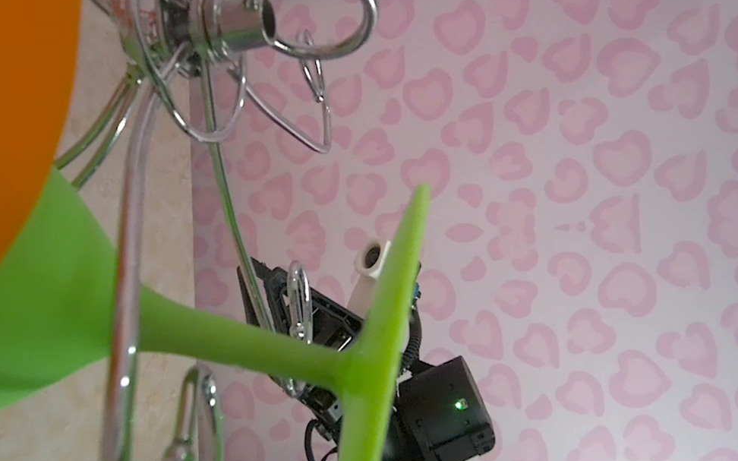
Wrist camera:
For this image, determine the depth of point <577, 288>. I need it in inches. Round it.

29 inches

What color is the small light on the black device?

Green

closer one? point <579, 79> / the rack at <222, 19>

the rack at <222, 19>

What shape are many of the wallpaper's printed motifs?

Heart-shaped

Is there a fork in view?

No, there is no fork in view.

